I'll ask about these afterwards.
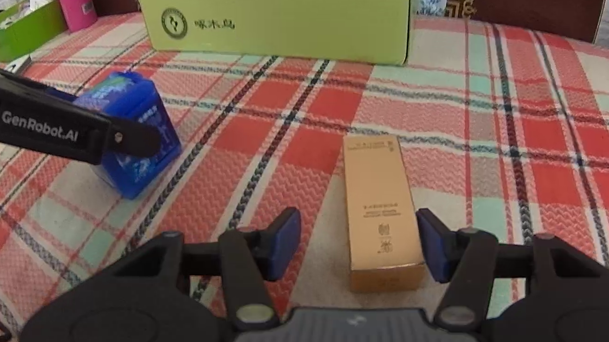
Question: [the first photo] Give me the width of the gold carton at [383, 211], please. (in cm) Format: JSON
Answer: {"estimate_cm": 2.7}

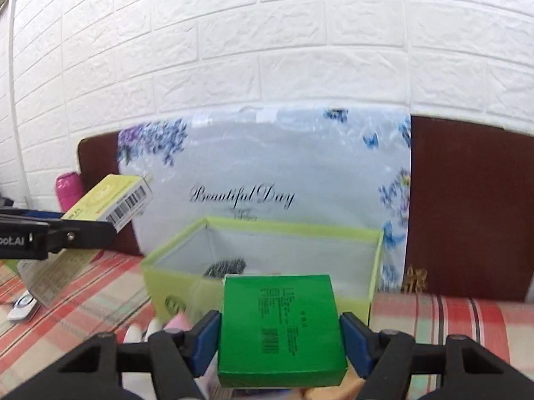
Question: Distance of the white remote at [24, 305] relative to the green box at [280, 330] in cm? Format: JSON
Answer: {"estimate_cm": 52.7}

